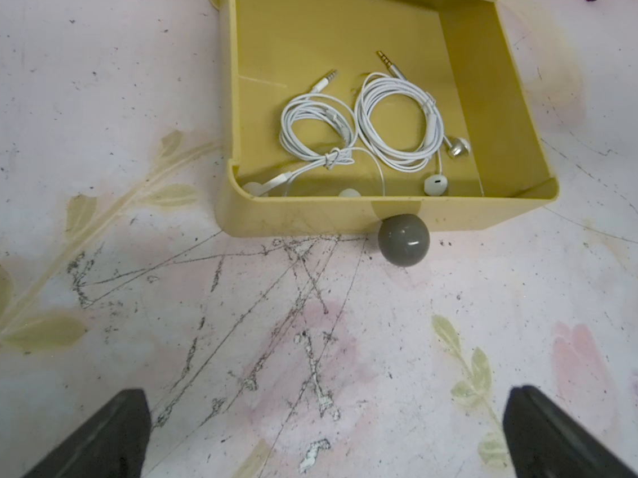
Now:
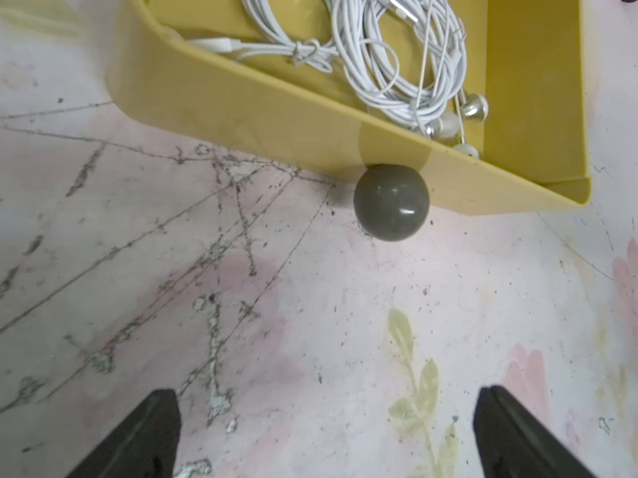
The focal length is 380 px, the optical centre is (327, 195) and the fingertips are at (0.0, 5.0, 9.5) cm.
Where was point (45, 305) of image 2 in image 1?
[214, 356]
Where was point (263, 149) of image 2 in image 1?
[313, 229]
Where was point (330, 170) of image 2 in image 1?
[361, 229]
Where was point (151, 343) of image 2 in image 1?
[275, 369]
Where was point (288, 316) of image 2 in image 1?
[356, 336]
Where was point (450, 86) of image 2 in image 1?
[433, 141]
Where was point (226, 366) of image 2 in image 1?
[323, 376]
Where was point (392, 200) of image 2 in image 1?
[401, 239]
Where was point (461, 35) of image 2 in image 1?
[432, 102]
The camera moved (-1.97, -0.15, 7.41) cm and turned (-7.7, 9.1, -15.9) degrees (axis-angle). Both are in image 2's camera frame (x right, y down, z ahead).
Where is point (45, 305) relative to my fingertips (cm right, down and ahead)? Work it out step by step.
Match in image 1: (214, 356)
Lens distortion: small
With the camera's turn undone = (214, 356) rotated by (7.7, -9.1, 15.9) degrees = (116, 262)
Parallax in x = 116 - 45 = 71 px
Pixels from centre = 116 - 327 = -211 px
Depth = (focal length × move right - pixels from centre × move ahead) / parallax = (380 × (-1.97) - (-211) × 7.41) / 71 = (-748.6 - (-1563.51)) / 71 = 814.91 / 71 = 11.5 cm
Right of the camera ≈ -8.6 cm
Down from the camera ≈ 3.1 cm
Offset = (right, down, depth) - fingertips = (-8.6, 3.1, 11.5) - (0.0, 5.0, 9.5) = (-8.6, -1.9, 2.0) cm
Would closing now pinch that exact spot? no
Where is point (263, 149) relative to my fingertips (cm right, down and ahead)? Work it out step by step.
Match in image 1: (313, 229)
Lens distortion: small, but non-square pixels can throw off triangulation
Estimated depth ≈ 14.1 cm
Right of the camera = (x - centre x) × depth / focal length = (263 - 327) × 14.1 / 380 = -2.4 cm
Down from the camera = (y - centre y) × depth / focal length = (149 - 195) × 14.1 / 380 = -1.7 cm
Offset = (right, down, depth) - fingertips = (-2.4, -1.7, 14.1) - (0.0, 5.0, 9.5) = (-2.4, -6.7, 4.6) cm
Would closing now pinch that exact spot? no
